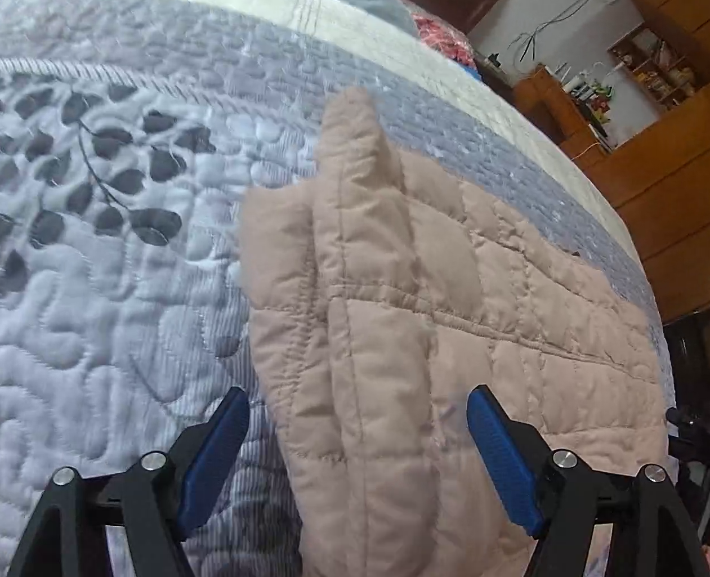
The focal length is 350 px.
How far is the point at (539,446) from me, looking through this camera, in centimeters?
7.8 cm

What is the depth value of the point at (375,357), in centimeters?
10.5 cm

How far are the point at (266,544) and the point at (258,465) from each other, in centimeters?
3.4 cm

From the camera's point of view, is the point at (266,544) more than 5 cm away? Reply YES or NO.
YES

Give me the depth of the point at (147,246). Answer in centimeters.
13.1 cm

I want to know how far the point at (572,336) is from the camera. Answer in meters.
0.195 m

